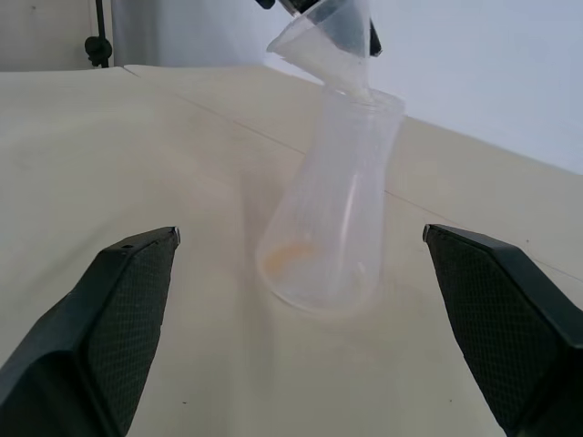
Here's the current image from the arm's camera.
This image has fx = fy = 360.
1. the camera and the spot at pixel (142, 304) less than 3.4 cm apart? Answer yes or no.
no
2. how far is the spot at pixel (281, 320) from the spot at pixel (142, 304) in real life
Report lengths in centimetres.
The distance is about 15.7 cm.
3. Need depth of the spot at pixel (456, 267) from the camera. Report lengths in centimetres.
The depth is 8.5 cm.
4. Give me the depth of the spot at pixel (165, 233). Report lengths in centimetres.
9.4 cm.
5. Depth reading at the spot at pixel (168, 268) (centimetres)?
The spot at pixel (168, 268) sits about 9.5 cm away.
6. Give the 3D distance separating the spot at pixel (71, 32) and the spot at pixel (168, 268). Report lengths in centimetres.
Just about 107.5 cm.
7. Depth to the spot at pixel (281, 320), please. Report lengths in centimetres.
Somewhere near 22.2 cm.
